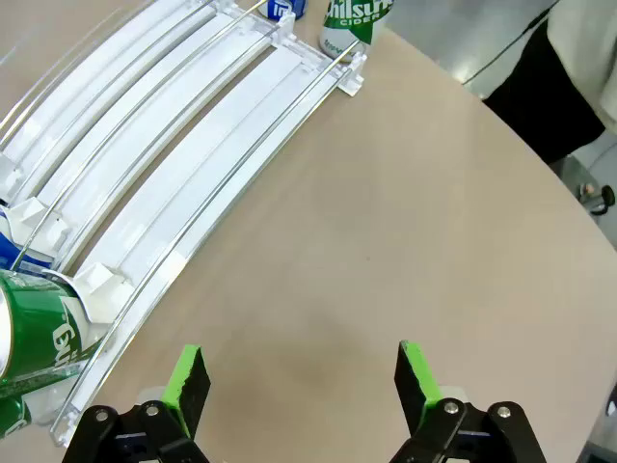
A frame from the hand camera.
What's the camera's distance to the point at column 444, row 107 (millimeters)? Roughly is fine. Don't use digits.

three hundred thirteen millimetres

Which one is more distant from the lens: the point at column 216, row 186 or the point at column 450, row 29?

the point at column 450, row 29

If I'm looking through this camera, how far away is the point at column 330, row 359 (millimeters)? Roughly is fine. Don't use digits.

two hundred forty-nine millimetres

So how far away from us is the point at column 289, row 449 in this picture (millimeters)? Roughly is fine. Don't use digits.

two hundred thirty millimetres

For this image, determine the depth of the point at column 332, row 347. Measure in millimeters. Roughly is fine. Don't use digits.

two hundred fifty-one millimetres

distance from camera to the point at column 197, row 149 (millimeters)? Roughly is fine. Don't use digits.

two hundred fifty-seven millimetres

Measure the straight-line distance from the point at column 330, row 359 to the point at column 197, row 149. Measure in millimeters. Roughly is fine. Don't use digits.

one hundred eighty-nine millimetres

